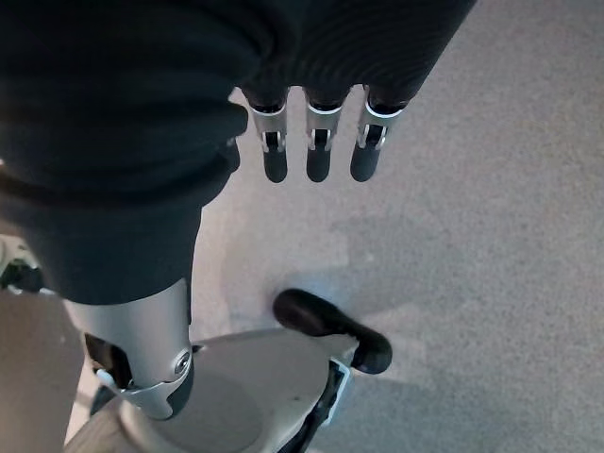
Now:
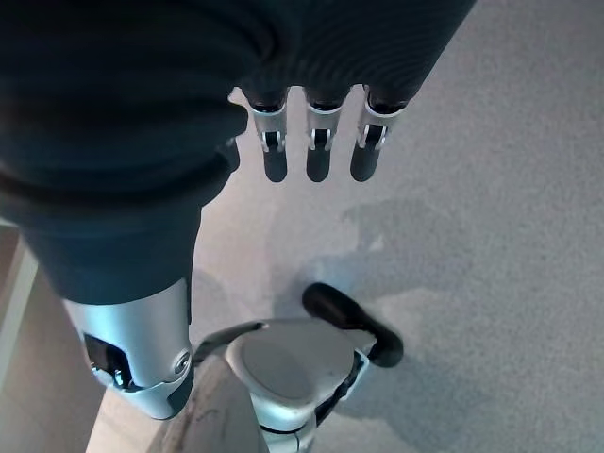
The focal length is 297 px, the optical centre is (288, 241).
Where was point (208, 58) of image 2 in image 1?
on the gripper
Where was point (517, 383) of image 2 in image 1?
[523, 372]
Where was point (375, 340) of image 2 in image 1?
[357, 343]
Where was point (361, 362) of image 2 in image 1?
[340, 374]
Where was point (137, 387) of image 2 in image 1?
on the gripper
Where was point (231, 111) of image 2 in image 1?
on the gripper
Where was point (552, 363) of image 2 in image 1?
[556, 343]
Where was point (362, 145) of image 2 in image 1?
on the gripper
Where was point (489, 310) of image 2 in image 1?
[477, 292]
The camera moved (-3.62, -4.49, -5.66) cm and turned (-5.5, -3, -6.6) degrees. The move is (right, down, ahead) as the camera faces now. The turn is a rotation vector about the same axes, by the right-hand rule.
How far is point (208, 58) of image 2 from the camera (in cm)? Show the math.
In image 1: it moves with the camera, so can't triangulate
Depth by eye: about 5.9 cm
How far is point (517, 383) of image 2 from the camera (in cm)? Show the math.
In image 1: (523, 372)
Lens distortion: small
With the camera's turn undone = (523, 372) rotated by (5.5, 3, 6.6) degrees = (523, 370)
Parallax in y = 370 - 383 = -13 px
Pixels from centre = 370 - 241 = 129 px
Depth = (focal length * move down - pixels from centre * move ahead) / parallax = (297 * (-4.49) - 129 * (-5.66)) / (-13) = (-1333.53 - (-730.14)) / (-13) = -603.39 / (-13) = 46.4 cm
